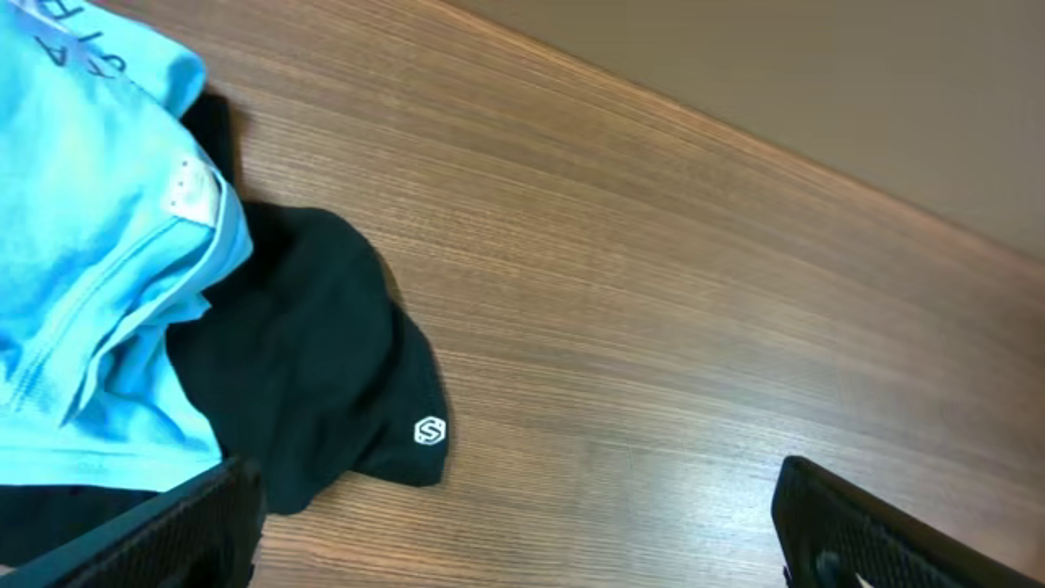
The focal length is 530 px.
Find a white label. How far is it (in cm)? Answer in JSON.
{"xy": [190, 201], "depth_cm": 23.0}
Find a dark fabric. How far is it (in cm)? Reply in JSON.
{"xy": [302, 360], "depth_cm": 28.2}
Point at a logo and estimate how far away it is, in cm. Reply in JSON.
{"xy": [430, 430], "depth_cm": 31.4}
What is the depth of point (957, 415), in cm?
48.8
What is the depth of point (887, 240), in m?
0.496
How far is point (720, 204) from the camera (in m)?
0.438
